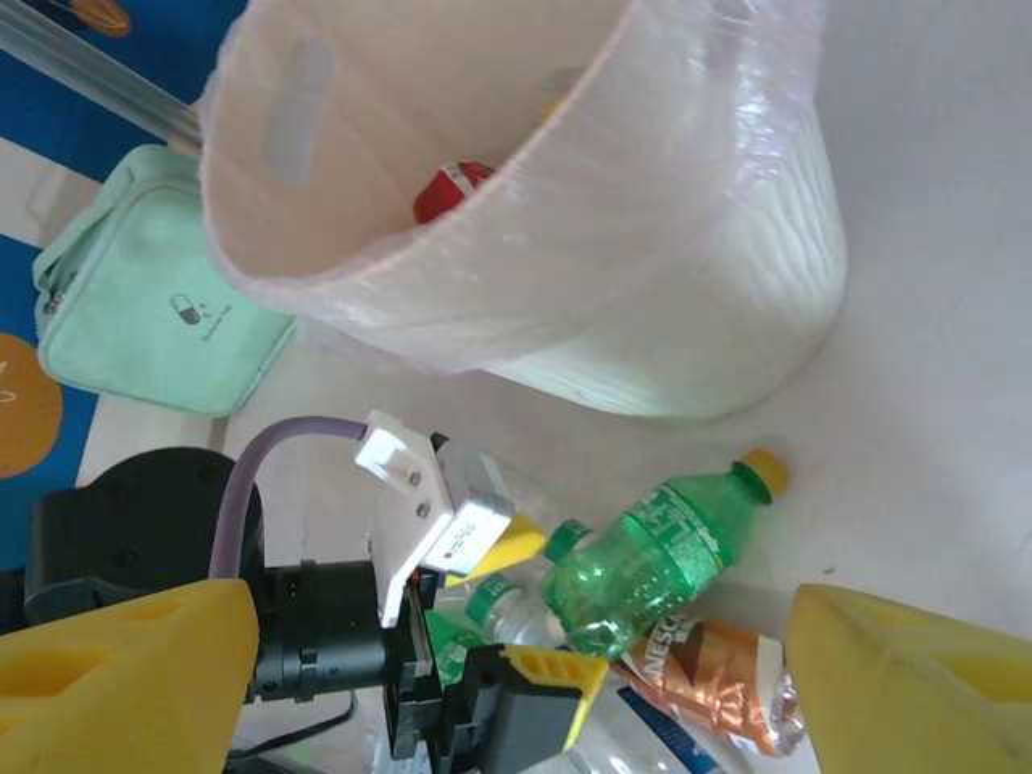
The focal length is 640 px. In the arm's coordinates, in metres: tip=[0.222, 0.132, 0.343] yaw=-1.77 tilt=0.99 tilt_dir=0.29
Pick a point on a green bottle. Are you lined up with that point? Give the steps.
Green bottle: at (674, 540)
Where the gripper would land if lowered straight down: (866, 623)
Gap right in the picture ≈ -0.077 m
Gap up in the picture ≈ 0.042 m
Picture right, in the arm's axes = (cos(yaw), sin(yaw)) = (cos(-1.77), sin(-1.77)) = (-0.198, -0.980)
Picture up, in the arm's axes = (-sin(yaw), cos(yaw)) = (0.980, -0.198)
Move = gap right × picture right + gap up × picture up = -0.077 × (-0.198, -0.980) + 0.042 × (0.980, -0.198) = (0.056, 0.067) m
New position = tip + move = (0.222, 0.132) + (0.056, 0.067) = (0.278, 0.199) m
Distance to move = √(0.056² + 0.067²) = 0.087 m
Lined up (within 0.02 m)? 0.087 ≥ 0.02, so no
